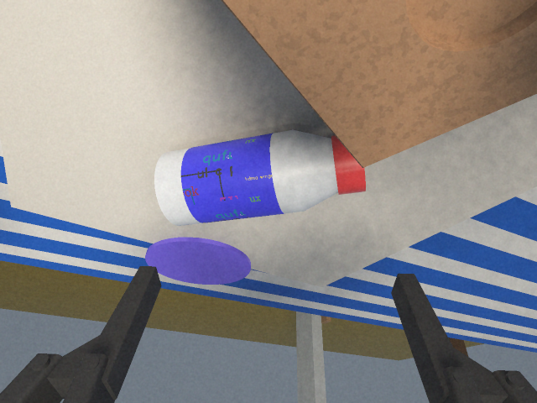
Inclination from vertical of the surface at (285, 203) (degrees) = 86 deg
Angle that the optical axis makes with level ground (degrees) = 35 deg
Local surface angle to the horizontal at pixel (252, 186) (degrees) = 37 deg
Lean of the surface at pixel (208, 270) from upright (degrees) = 90 deg
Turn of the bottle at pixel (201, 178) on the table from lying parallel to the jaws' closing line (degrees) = 14 deg
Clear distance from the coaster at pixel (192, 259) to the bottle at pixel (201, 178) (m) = 0.079 metres
